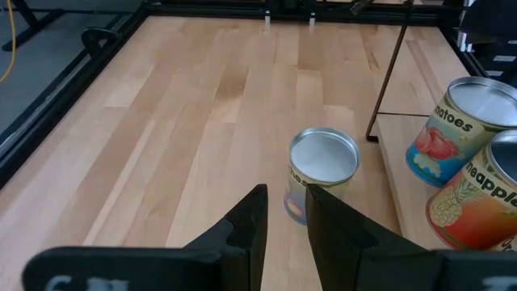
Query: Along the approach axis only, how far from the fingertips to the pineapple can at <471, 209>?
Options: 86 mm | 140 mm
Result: 86 mm
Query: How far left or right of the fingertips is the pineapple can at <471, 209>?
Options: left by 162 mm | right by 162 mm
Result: right by 162 mm
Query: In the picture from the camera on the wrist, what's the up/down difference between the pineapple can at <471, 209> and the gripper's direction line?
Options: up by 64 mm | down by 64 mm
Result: down by 64 mm
